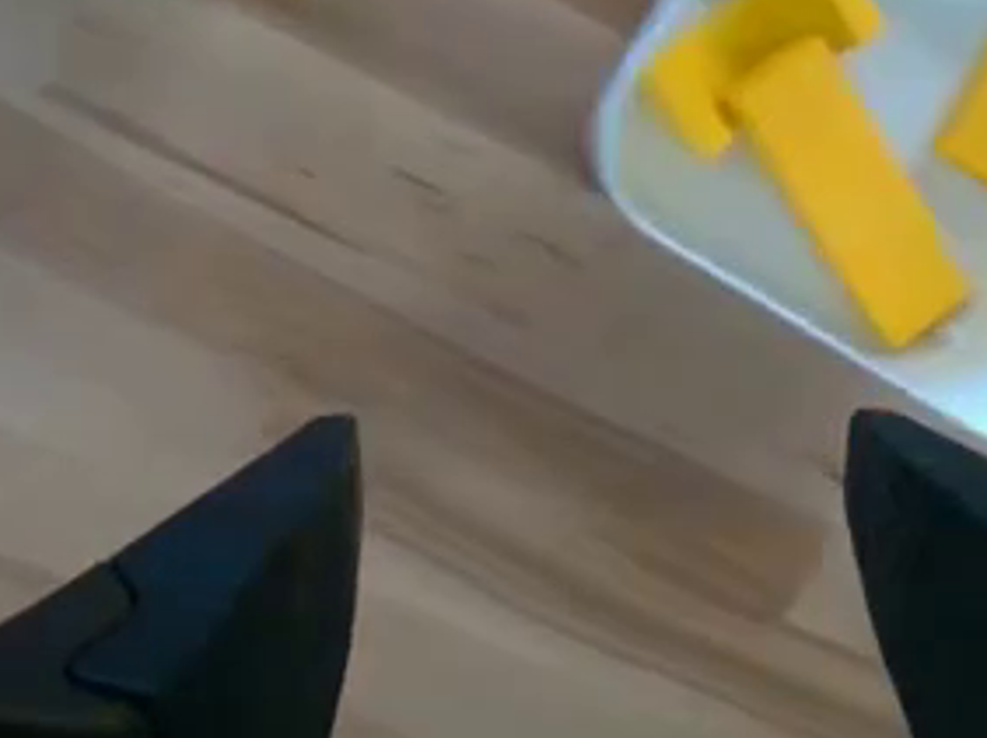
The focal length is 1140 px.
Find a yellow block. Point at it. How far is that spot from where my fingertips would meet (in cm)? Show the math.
Where the fingertips would meet: pixel (617, 460), depth ≈ 10.9 cm
Yellow block: pixel (817, 138), depth ≈ 32.3 cm
Ahead = object depth - fingertip depth = 32.3 - 10.9 = 21.4 cm
Right of the fingertips ≈ 7.8 cm
Down from the fingertips ≈ -5.5 cm
Straight-line distance = sqrt(ahead^2 + right^2 + down^2) = sqrt(21.4^2 + 7.8^2 + (-5.5)^2) = 23.4 cm
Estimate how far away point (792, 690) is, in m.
0.356
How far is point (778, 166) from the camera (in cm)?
32.5
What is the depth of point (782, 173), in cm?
32.5
